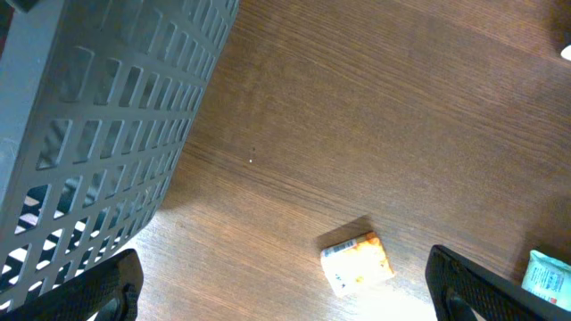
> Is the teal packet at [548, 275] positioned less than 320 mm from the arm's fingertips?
no
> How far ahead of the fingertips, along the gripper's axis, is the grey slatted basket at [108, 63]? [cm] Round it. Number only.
9
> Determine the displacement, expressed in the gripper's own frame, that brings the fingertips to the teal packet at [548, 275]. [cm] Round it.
right: 30; down: 19; forward: 17
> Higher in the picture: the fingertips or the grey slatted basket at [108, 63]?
the grey slatted basket at [108, 63]
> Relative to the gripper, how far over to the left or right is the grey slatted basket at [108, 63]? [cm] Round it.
left: 9
